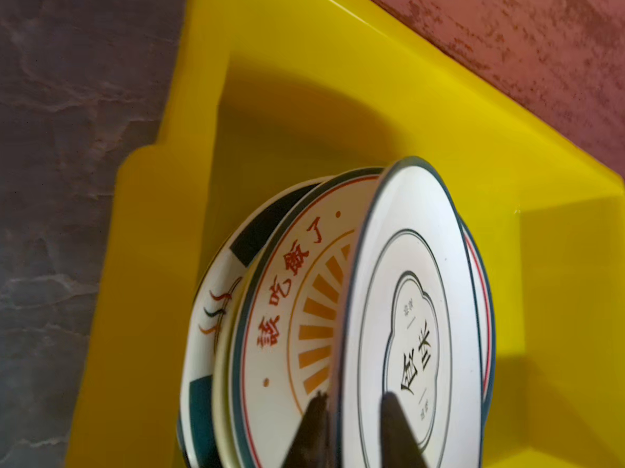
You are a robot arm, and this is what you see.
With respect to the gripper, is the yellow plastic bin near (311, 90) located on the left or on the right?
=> Left
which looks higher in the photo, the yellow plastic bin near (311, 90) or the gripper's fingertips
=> The yellow plastic bin near (311, 90)
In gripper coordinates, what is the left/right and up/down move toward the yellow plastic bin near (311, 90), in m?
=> 0.019 metres left, then 0.059 metres up
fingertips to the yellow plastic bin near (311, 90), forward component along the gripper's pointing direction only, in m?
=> Approximately 0.122 metres
